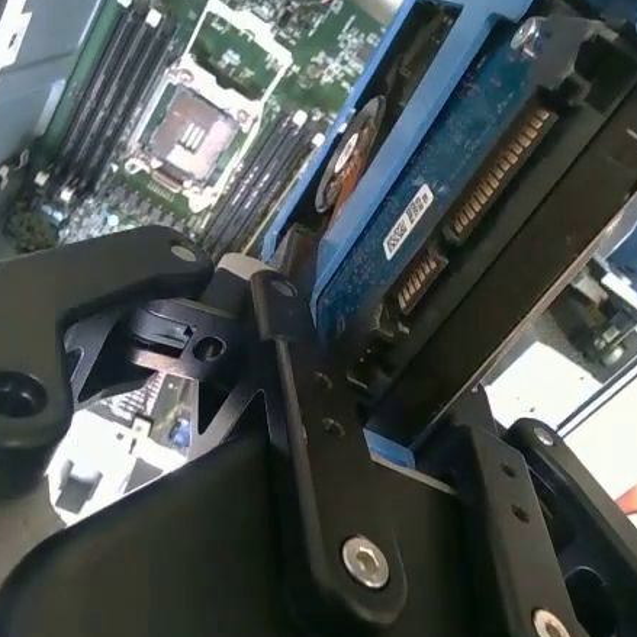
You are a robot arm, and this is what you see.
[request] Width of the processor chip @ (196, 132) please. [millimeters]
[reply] 48 millimeters
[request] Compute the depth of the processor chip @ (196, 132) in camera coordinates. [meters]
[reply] 0.43 meters
